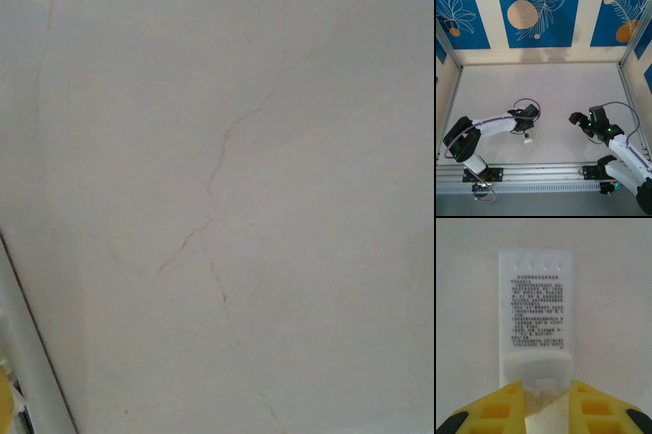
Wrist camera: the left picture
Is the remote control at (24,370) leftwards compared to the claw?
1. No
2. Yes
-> 2
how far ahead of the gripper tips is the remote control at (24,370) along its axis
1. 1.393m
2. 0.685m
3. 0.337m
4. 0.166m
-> 4
